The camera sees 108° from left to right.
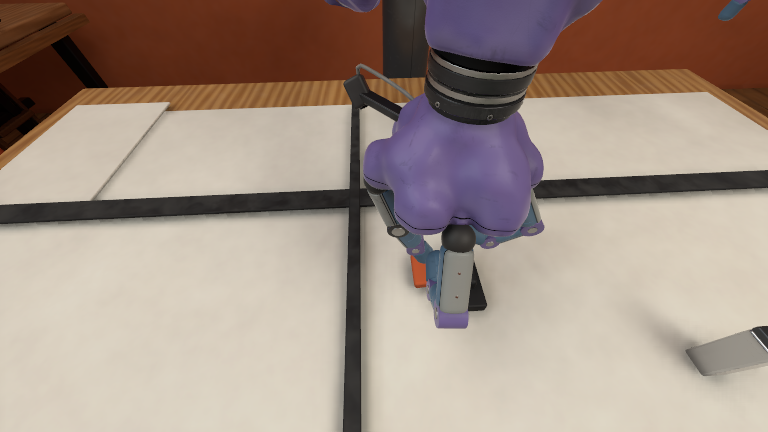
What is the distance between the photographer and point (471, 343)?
0.338m

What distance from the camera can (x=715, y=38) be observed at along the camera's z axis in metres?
2.026

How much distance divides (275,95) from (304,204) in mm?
422

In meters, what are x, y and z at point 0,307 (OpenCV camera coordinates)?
(-0.503, 0.120, 0.369)

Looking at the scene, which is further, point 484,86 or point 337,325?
point 337,325

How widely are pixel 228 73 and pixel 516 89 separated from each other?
2.412 m

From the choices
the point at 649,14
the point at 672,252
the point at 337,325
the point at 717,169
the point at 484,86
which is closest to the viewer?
the point at 484,86

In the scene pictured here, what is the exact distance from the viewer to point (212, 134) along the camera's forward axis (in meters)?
0.609

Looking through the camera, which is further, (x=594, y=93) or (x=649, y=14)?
(x=649, y=14)

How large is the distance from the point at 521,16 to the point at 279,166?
498mm

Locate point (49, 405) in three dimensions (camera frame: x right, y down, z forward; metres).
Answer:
(-0.357, 0.202, 0.301)

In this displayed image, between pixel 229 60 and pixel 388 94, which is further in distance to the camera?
pixel 229 60

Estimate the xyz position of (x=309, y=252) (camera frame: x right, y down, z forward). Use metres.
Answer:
(-0.111, 0.054, 0.419)

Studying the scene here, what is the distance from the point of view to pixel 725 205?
0.473 metres

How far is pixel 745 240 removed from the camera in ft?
1.406

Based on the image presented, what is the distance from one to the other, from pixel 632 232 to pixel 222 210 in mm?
650

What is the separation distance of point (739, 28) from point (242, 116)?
10.866 ft

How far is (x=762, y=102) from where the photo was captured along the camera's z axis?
220.5 centimetres

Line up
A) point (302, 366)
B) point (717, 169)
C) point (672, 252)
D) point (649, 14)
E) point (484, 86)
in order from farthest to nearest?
point (649, 14)
point (717, 169)
point (672, 252)
point (302, 366)
point (484, 86)

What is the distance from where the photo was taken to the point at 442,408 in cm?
29.7

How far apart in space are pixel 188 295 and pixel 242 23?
204.1 centimetres

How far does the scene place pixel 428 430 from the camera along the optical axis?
286mm

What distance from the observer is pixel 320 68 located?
6.655ft
